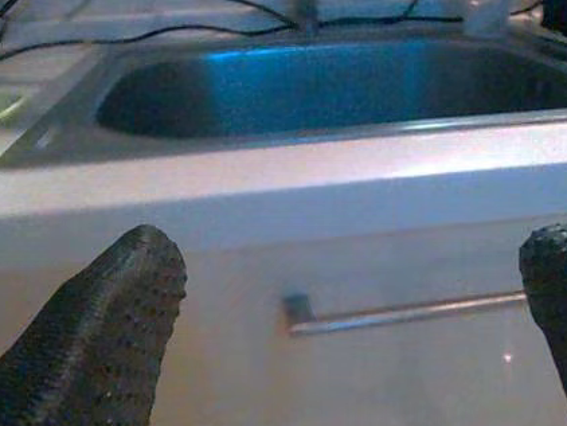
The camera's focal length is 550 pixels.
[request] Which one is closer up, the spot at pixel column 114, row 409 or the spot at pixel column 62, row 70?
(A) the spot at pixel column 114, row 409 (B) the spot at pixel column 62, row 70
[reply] (A)
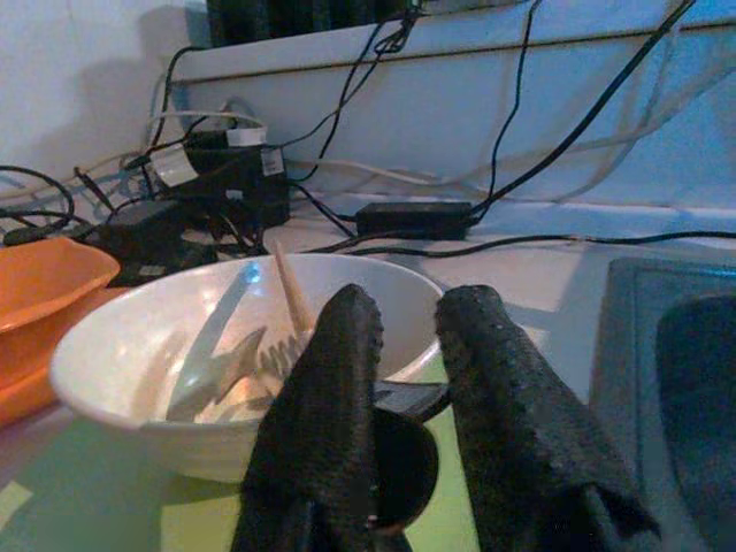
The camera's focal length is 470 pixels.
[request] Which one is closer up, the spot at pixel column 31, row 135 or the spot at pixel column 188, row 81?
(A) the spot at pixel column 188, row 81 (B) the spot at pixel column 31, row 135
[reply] (B)
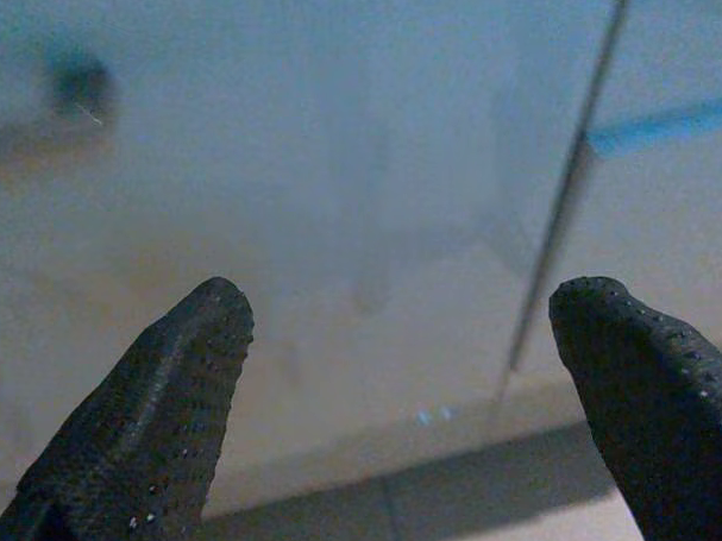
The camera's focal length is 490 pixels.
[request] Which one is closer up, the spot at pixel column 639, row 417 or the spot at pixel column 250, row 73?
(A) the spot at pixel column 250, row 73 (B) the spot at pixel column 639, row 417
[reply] (B)
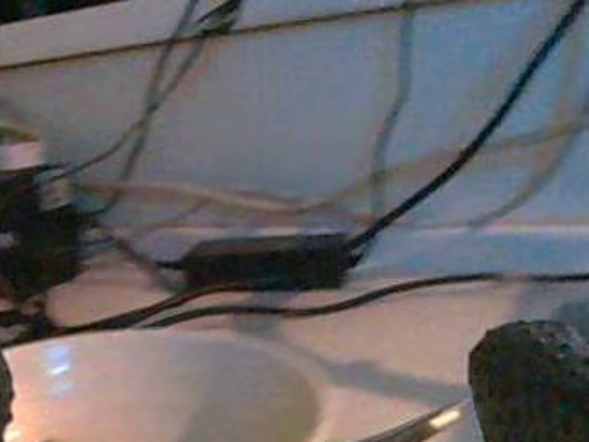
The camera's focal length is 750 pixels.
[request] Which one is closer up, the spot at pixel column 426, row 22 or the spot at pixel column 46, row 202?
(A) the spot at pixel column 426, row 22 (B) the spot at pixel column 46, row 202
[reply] (A)
